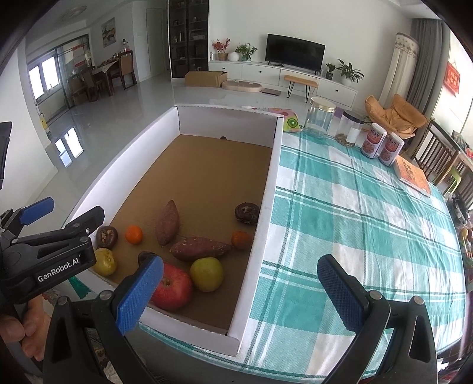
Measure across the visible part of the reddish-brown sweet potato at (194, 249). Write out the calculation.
Real span ≈ 9.5 cm
Endpoints: (170, 249), (231, 249)
Span in the image = 231 − 170 = 61 px
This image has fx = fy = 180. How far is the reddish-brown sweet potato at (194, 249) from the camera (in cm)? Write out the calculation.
Depth = focal length × real span ÷ span in the image = 180 × 9.5 ÷ 61 = 28.0 cm
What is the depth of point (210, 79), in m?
2.287
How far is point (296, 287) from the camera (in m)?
0.265
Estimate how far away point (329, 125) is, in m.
0.520
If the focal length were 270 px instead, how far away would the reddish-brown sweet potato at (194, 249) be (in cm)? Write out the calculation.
Depth = focal length × real span ÷ span in the image = 270 × 9.5 ÷ 61 = 42.0 cm
